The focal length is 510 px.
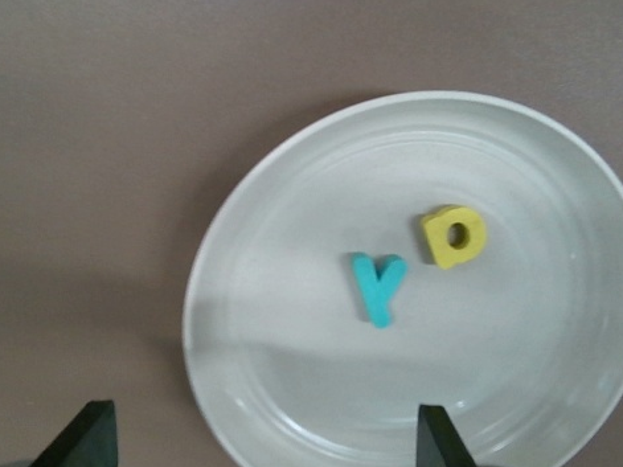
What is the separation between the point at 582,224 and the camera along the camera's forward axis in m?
0.220

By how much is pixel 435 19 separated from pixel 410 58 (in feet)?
0.059

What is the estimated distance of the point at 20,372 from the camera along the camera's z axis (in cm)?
23.3

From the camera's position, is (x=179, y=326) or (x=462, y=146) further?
(x=179, y=326)

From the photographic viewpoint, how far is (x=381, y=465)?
0.252 metres

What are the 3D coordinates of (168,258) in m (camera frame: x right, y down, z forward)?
(-0.063, 0.011, 0.224)

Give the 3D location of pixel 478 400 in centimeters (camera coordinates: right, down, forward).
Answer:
(8.1, 8.1, 25.0)

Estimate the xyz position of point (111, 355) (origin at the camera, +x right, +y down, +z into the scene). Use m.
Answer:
(-0.092, 0.056, 0.234)

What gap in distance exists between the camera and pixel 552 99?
218 mm

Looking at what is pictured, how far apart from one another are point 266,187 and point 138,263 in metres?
0.070

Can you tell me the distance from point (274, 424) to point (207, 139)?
13.3 cm

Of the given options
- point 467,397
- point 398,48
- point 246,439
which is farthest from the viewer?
point 467,397

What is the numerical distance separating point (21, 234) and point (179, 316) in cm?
7.5

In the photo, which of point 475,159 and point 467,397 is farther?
point 467,397

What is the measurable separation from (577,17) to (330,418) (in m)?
0.208

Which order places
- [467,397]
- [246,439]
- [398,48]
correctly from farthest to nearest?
[467,397], [246,439], [398,48]

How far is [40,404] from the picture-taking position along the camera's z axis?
238mm

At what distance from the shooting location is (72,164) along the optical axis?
0.209 meters

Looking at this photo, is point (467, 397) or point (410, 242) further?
point (467, 397)

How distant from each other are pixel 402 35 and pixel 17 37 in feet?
0.496

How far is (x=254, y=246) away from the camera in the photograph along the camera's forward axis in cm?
21.5

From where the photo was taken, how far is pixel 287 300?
22.7 centimetres

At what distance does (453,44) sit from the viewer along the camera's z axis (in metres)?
0.209
